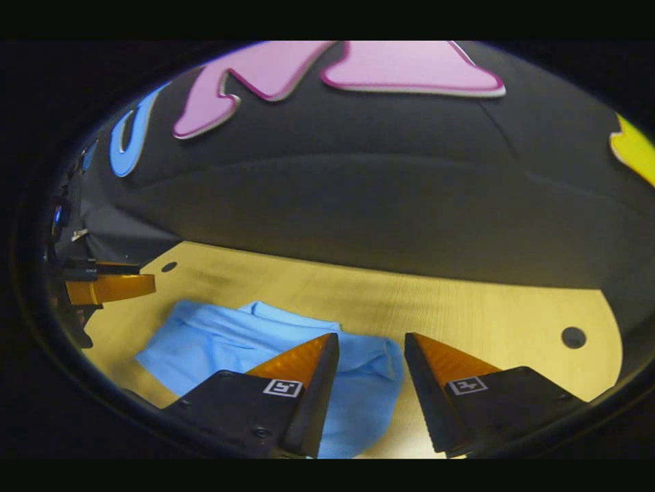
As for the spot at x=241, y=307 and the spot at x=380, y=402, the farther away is the spot at x=241, y=307.
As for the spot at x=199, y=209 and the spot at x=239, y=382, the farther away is the spot at x=199, y=209.
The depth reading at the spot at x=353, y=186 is 231 mm.
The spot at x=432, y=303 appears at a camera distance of 265 mm.
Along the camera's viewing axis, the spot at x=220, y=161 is 253 mm out.
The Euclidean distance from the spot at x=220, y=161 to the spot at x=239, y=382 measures 314 mm.
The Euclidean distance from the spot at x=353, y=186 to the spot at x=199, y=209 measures 351 mm.
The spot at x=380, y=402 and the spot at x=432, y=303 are 182 mm apart.
